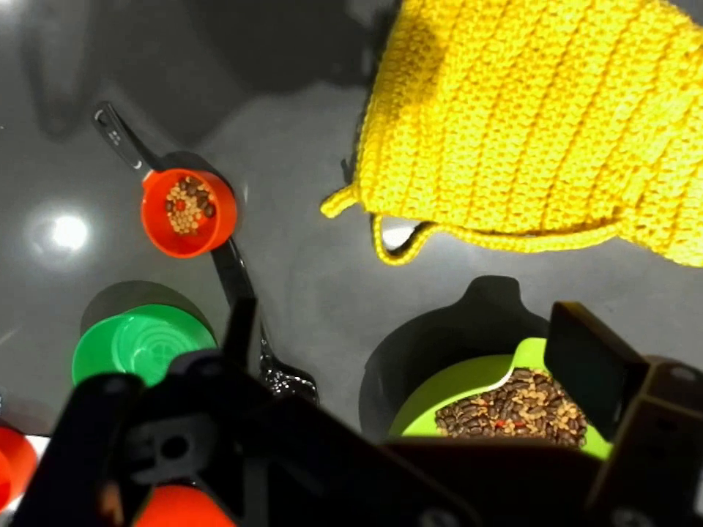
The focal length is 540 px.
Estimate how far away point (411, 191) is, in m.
0.359
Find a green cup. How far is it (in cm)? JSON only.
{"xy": [132, 345], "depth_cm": 46.0}
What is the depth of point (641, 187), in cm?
35.2
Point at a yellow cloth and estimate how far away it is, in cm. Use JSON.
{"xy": [568, 129], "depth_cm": 34.6}
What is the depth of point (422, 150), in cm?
35.1
